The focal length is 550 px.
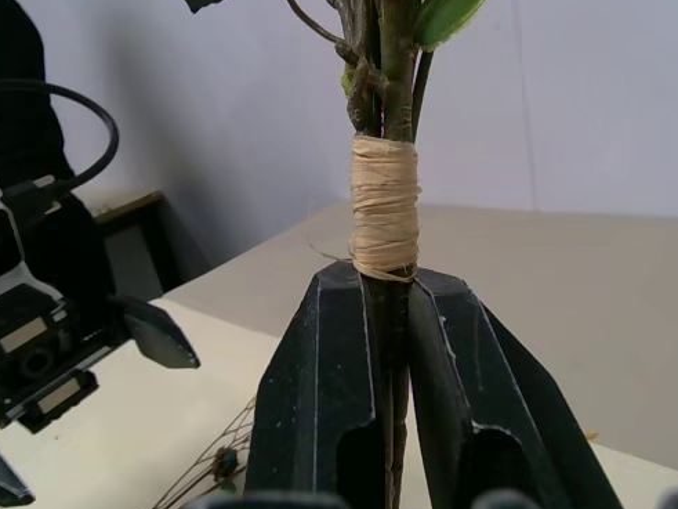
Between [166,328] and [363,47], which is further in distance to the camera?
[166,328]

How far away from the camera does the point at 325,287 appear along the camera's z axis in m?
0.082

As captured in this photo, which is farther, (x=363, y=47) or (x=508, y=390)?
(x=363, y=47)

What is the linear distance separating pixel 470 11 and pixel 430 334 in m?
0.053

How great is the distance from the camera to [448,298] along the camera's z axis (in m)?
0.080

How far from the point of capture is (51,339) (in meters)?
0.254

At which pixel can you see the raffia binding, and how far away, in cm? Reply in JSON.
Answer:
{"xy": [383, 205], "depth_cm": 9.0}

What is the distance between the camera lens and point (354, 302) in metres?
0.078

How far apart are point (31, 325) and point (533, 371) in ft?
0.780

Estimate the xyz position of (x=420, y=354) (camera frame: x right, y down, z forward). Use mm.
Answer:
(12, 15, 81)

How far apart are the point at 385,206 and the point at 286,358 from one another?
0.032 m

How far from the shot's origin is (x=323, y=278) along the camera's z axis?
8.5cm

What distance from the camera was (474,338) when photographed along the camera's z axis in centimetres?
7.2

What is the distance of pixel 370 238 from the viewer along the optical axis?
0.298ft

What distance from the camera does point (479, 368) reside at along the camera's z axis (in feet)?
0.221

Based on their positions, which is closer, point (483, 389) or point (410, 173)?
point (483, 389)

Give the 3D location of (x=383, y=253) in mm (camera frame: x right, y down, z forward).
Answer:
(7, 0, 90)
